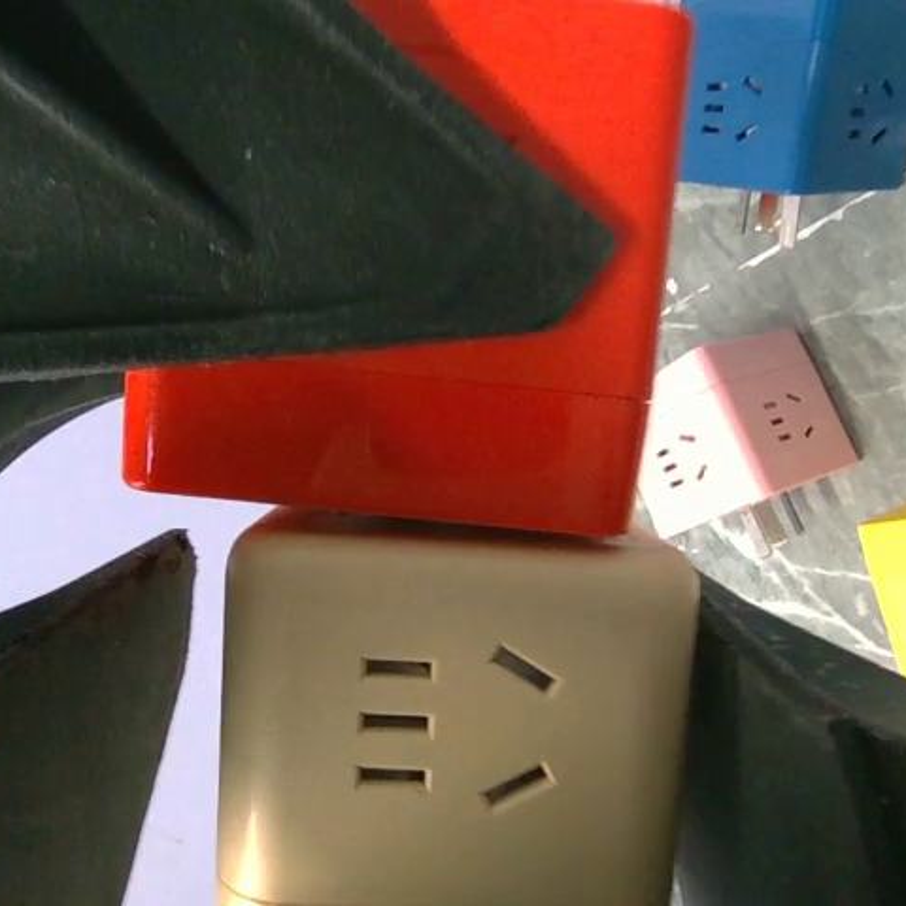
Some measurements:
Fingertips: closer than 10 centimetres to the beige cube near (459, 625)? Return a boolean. True
